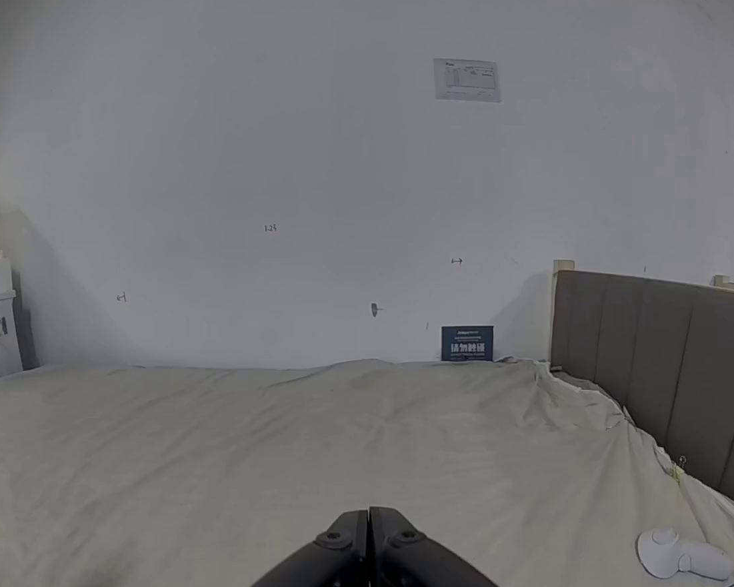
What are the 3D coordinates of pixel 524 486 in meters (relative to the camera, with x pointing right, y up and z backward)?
(0.230, -0.274, -0.469)

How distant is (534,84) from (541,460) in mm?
1226

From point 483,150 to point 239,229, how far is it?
848 mm

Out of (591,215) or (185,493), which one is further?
(591,215)

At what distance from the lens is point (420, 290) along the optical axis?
4.016 feet

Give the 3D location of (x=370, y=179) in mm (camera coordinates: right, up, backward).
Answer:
(10, 371, -1203)

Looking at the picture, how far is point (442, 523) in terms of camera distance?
1.361 feet

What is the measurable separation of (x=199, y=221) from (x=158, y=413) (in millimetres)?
708

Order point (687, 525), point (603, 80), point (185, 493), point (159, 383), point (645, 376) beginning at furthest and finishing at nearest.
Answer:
point (603, 80), point (159, 383), point (645, 376), point (185, 493), point (687, 525)

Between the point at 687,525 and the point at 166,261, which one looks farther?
the point at 166,261

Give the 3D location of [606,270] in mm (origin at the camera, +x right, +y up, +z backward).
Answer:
(848, 108, -1182)

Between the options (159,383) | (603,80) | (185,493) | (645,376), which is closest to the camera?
(185,493)

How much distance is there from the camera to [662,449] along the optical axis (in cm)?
45.2

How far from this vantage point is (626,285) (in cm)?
69.2

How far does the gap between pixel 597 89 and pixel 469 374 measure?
1.157 meters

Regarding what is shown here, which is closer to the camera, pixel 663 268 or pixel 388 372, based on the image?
pixel 388 372

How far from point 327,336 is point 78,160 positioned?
4.251 feet

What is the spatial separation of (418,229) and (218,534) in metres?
1.025

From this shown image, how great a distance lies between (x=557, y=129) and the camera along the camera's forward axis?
1151 millimetres

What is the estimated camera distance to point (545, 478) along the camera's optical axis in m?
0.480

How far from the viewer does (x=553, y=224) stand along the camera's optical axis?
1.182 meters

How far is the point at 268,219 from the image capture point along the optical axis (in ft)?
4.034

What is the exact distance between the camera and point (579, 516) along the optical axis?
0.378 meters
